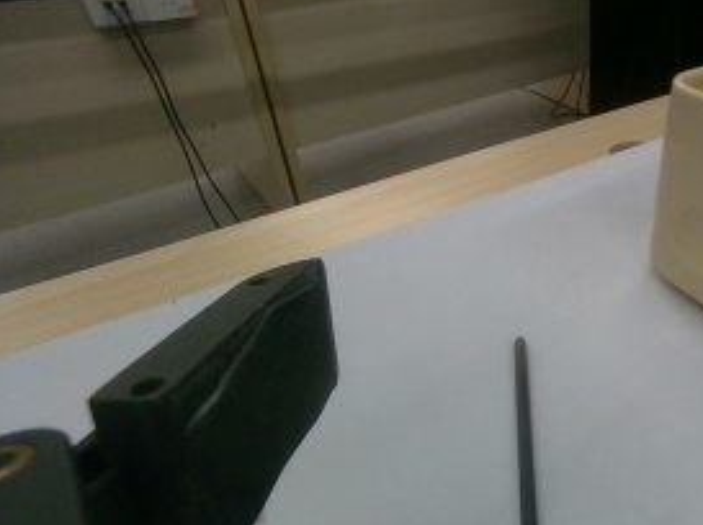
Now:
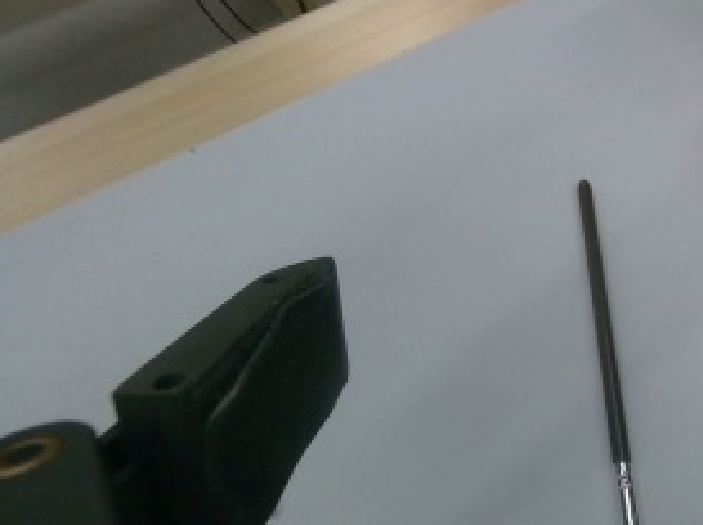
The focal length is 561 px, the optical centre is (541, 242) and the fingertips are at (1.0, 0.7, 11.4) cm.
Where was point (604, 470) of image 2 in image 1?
out of view
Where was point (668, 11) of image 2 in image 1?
[603, 212]
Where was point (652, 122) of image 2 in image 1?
[584, 294]
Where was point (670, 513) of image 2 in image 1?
out of view
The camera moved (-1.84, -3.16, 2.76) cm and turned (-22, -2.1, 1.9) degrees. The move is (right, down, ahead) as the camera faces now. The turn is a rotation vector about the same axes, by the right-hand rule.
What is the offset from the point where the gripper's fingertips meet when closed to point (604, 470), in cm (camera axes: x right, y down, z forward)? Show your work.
Same point in image 1: out of view, so can't triangulate
Depth: about 17.7 cm
Right of the camera = (x - centre x) * depth / focal length = (604 - 541) * 17.7 / 561 = 2.0 cm
Down from the camera = (y - centre y) * depth / focal length = (470 - 242) * 17.7 / 561 = 7.2 cm
Offset = (right, down, depth) - fingertips = (2.0, 7.2, 17.7) - (1.0, 0.7, 11.4) = (1.0, 6.5, 6.3) cm
Would closing now pinch that exact spot? no
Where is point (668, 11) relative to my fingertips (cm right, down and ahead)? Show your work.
Same point in image 1: (603, 212)
Lens distortion: small
Without the rotation = (603, 212) rotated by (22, 2.1, -1.9) degrees = (627, -24)
Disparity in x = 627 - 668 = -41 px
Pixels from centre = 627 - 541 = 86 px
Depth = (focal length * move right - pixels from centre * move ahead) / disparity = (561 * (-1.84) - 86 * 2.76) / (-41) = (-1032.24 - 237.36) / (-41) = -1269.6 / (-41) = 31.0 cm
Right of the camera = (x - centre x) * depth / focal length = (668 - 541) * 31.0 / 561 = 7.0 cm
Down from the camera = (y - centre y) * depth / focal length = (11 - 242) * 31.0 / 561 = -12.8 cm
Offset = (right, down, depth) - fingertips = (7.0, -12.8, 31.0) - (1.0, 0.7, 11.4) = (6.0, -13.5, 19.6) cm
Would closing now pinch that exact spot? no
